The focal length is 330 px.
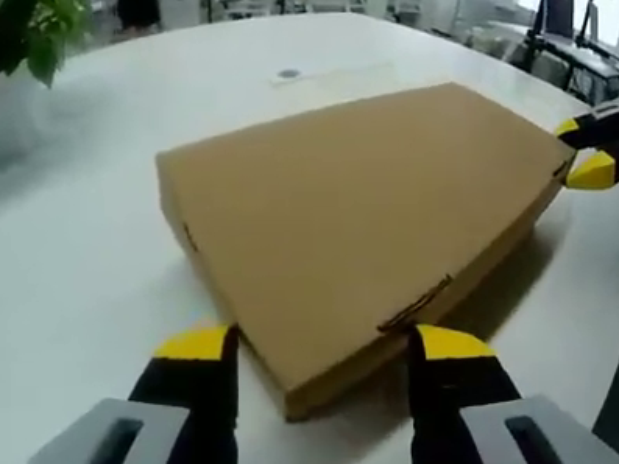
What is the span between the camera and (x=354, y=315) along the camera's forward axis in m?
0.110

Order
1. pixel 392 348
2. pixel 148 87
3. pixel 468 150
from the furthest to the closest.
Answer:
pixel 148 87
pixel 468 150
pixel 392 348

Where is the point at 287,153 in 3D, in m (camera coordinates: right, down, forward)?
(-0.012, -0.042, 0.172)

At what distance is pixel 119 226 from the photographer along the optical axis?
259mm

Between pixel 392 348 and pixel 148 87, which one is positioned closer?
pixel 392 348

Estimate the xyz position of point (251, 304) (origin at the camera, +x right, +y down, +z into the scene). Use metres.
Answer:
(-0.020, 0.026, 0.113)

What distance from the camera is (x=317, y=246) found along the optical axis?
0.427ft

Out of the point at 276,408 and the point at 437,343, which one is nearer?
the point at 437,343

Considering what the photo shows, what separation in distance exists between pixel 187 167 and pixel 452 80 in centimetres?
60.7

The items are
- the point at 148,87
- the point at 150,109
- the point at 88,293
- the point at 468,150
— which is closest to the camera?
the point at 468,150

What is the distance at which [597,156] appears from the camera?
18.7 cm

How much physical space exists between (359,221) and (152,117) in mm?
385

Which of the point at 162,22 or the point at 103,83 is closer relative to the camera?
the point at 103,83

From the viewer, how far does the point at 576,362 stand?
0.176 m

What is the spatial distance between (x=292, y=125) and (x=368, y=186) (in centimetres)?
6.8

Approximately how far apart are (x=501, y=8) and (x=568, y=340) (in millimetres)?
5117

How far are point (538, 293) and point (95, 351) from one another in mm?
337

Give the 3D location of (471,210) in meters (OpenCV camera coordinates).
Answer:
(0.080, -0.009, 0.149)

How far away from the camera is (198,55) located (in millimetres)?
605

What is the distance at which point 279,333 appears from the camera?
0.345 ft

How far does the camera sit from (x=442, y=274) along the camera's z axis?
0.402ft

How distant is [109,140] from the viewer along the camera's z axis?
14.02 inches

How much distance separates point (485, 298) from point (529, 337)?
0.160 ft
